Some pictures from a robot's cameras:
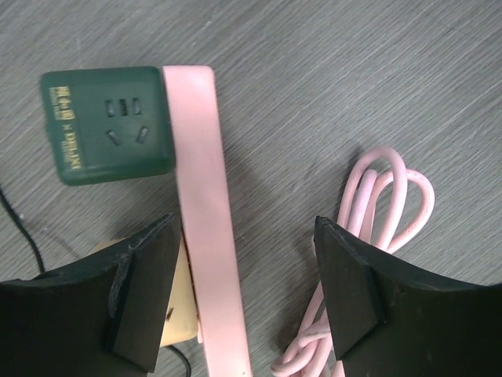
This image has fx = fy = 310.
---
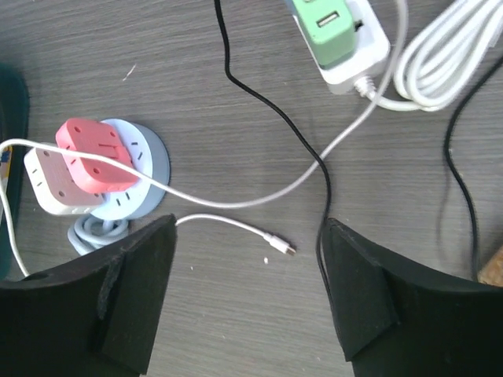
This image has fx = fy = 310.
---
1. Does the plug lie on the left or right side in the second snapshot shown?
Left.
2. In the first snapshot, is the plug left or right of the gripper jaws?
Left.
